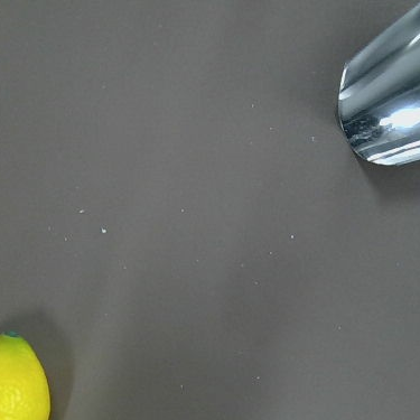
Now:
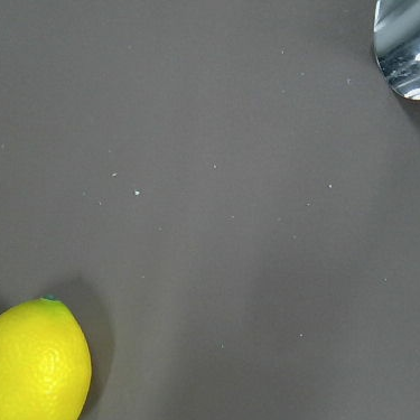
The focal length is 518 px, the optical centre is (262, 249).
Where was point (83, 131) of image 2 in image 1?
[52, 166]
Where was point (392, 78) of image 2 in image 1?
[354, 141]
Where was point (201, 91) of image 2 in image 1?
[172, 136]
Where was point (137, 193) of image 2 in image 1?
[103, 231]
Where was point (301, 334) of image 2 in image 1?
[259, 377]
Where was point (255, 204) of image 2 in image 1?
[220, 249]
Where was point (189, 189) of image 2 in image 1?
[156, 231]
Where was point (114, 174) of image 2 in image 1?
[82, 210]
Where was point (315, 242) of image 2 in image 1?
[275, 289]
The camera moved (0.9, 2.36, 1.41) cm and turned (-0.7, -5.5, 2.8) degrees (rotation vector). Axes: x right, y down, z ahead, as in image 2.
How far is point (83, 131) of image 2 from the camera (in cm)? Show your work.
In image 1: (52, 166)
Lens distortion: small
With the camera's turn undone = (52, 166) rotated by (0.7, 5.5, -2.8) degrees = (104, 171)
Shift in y = 171 − 131 = 40 px
Pixels from centre = 171 − 249 = -78 px
Depth = (focal length × move down − pixels from centre × move ahead) ÷ shift = (518 × 2.36 − (-78) × 1.41) ÷ 40 = (1222.48 − (-109.98)) ÷ 40 = 1332.46 ÷ 40 = 33.3 cm
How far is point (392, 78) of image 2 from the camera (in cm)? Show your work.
In image 1: (354, 141)
Lens distortion: small
With the camera's turn undone = (354, 141) rotated by (0.7, 5.5, -2.8) degrees = (401, 126)
Shift in y = 126 − 78 = 48 px
Pixels from centre = 126 − 249 = -123 px
Depth = (focal length × move down − pixels from centre × move ahead) ÷ shift = (518 × 2.36 − (-123) × 1.41) ÷ 48 = (1222.48 − (-173.43)) ÷ 48 = 1395.91 ÷ 48 = 29.1 cm
